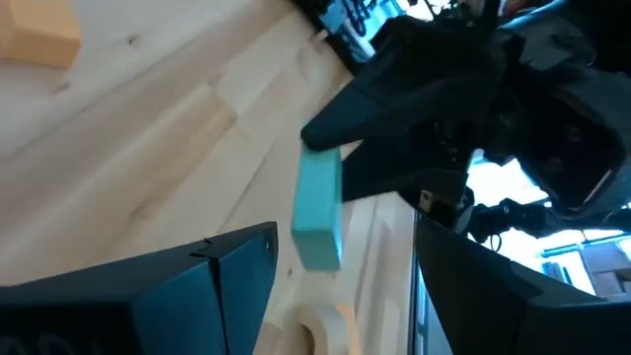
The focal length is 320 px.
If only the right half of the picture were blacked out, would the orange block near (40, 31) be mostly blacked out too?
No.
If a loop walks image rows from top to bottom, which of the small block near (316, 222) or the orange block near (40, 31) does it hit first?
The orange block.
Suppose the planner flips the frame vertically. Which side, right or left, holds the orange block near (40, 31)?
Left.
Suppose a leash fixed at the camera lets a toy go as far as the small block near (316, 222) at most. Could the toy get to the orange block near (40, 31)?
No.
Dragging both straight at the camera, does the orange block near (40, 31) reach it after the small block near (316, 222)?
Yes.
